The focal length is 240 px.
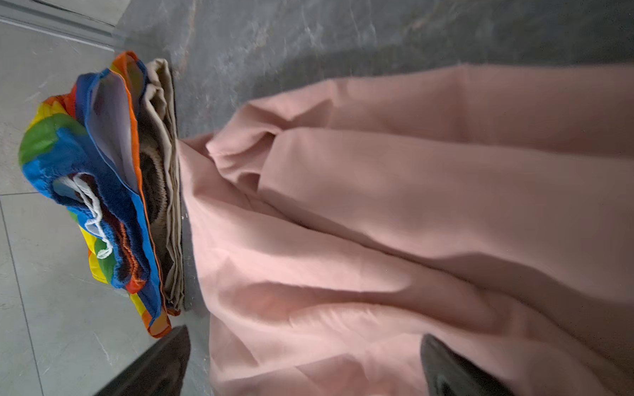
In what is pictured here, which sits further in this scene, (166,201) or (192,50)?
(166,201)

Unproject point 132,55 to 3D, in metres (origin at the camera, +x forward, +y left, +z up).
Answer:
(0.249, 0.197, 0.143)

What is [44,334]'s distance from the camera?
1.471 ft

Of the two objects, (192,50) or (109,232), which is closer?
(192,50)

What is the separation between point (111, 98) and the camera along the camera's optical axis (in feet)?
0.763

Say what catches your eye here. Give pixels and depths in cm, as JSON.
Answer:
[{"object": "folded beige shorts", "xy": [168, 196], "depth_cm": 28.9}]

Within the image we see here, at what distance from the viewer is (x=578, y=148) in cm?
7.6

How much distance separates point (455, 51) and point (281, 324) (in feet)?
0.438

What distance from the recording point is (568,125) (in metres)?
0.077

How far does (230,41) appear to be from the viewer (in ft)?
0.602

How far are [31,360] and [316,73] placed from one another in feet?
2.425

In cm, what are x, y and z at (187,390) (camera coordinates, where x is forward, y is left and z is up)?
(36.5, 20.6, -28.8)

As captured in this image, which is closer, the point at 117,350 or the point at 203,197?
the point at 203,197

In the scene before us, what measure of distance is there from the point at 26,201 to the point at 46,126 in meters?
0.262

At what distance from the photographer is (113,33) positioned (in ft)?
1.288

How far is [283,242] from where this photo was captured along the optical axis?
11.3 cm

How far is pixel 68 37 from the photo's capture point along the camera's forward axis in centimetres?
41.7

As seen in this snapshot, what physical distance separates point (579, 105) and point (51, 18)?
0.667m
